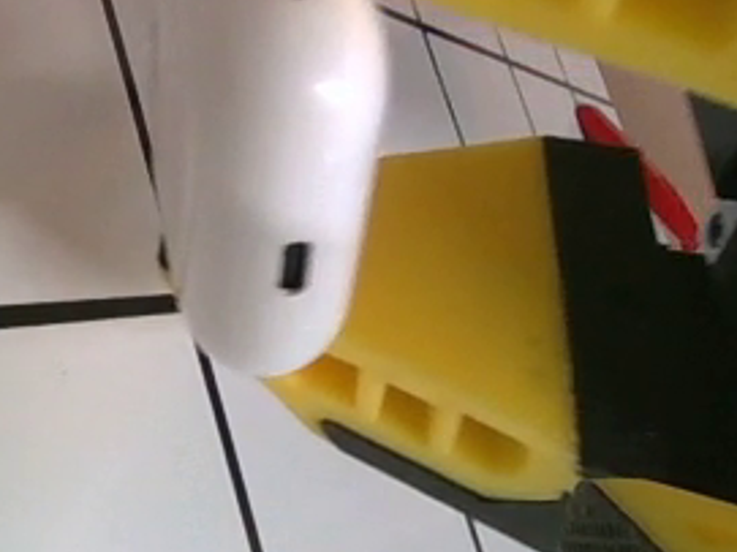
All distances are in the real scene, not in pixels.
[INFO] d(pixel (586,409), pixel (352,390)): 3.1 cm
[INFO] pixel (586,409) camera distance: 15.0 cm
[INFO] pixel (675,518) distance from viewpoint: 9.0 cm
[INFO] pixel (675,518) → pixel (395,425) length: 6.9 cm
[INFO] pixel (352,390) observed depth: 15.6 cm
[INFO] estimated 3D distance, pixel (9,444) to pixel (186,110): 8.0 cm
